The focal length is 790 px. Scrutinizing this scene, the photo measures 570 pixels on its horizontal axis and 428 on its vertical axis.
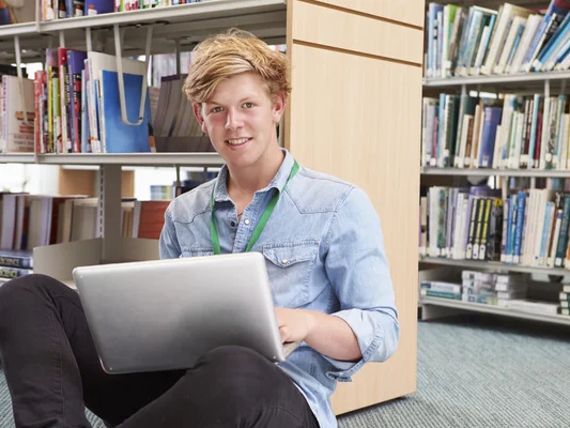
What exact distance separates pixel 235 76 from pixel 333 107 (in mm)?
853

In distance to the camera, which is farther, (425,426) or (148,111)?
(148,111)

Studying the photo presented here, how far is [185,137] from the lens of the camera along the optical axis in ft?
7.60

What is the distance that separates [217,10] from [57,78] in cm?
74

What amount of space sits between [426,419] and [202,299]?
1.37 m

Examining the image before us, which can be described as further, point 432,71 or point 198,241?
point 432,71

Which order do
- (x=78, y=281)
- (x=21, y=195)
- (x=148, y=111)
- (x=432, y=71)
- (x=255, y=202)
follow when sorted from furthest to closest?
(x=432, y=71), (x=21, y=195), (x=148, y=111), (x=255, y=202), (x=78, y=281)

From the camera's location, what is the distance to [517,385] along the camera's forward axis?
8.70 feet

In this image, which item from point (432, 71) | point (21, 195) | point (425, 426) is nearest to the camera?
point (425, 426)

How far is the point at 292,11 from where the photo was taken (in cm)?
201

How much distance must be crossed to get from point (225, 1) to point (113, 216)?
1113 millimetres

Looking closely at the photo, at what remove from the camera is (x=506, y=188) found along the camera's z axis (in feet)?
12.3

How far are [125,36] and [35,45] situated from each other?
1.86 feet

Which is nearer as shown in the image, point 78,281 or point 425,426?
point 78,281

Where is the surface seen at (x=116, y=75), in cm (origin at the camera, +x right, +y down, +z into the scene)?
(-55, -45, 255)

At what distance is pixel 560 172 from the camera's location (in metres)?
3.36

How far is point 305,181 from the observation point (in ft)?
4.67

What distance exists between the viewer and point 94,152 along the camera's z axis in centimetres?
252

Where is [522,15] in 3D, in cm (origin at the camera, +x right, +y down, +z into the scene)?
(106, -89, 354)

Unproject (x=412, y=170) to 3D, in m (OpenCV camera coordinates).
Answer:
(0.39, -0.13, 2.41)

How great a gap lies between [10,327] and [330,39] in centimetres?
123

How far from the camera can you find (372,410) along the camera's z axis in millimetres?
2354

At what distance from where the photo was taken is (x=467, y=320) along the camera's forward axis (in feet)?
12.5
